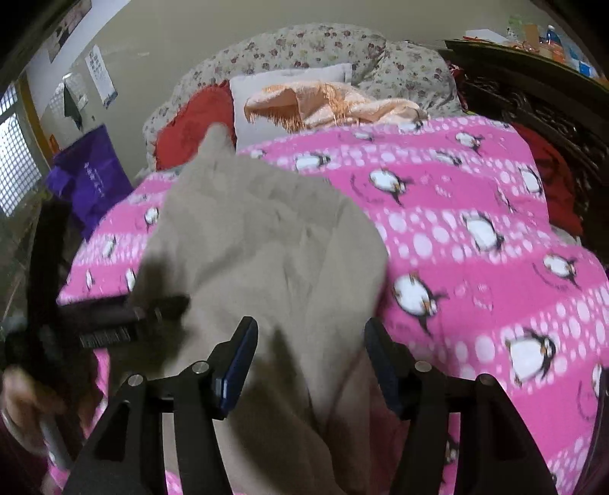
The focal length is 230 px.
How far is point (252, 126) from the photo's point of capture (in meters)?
0.591

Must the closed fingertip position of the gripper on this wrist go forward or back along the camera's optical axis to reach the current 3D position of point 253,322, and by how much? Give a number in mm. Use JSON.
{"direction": "back", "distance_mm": 19}

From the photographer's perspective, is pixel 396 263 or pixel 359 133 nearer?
pixel 396 263

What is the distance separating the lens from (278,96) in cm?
46.4

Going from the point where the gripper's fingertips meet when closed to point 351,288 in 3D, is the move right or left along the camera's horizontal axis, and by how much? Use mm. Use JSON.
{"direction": "right", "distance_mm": 27}

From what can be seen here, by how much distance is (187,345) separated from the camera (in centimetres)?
15.4

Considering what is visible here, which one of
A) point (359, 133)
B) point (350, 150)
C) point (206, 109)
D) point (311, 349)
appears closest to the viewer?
point (311, 349)

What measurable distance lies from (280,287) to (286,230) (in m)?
0.047

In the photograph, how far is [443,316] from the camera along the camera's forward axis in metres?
0.174

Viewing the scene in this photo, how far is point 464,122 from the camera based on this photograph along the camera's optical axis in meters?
0.292

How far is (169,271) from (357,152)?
0.273m

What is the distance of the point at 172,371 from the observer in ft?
0.481

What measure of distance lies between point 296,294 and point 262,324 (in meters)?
0.032

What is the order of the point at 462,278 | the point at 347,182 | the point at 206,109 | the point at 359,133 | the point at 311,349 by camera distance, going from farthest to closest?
the point at 206,109, the point at 359,133, the point at 347,182, the point at 462,278, the point at 311,349

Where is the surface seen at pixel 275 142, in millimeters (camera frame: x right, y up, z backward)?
(-64, 225, -403)

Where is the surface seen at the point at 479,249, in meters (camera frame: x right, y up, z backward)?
(0.170, 0.011, -0.189)

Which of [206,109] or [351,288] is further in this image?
[206,109]

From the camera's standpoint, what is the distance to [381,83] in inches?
22.50

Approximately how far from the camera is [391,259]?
20.5cm

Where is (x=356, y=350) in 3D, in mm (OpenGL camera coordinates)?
(29, -54, -133)

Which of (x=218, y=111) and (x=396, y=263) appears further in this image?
(x=218, y=111)

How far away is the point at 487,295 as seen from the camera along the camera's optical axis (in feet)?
0.544

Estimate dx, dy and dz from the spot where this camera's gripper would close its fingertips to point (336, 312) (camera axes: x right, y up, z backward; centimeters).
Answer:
(1.6, 0.4, -1.6)

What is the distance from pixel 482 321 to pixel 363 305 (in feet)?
0.387

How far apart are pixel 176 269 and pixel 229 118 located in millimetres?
678

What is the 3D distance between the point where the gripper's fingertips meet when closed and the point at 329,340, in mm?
19

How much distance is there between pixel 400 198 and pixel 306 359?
0.190m
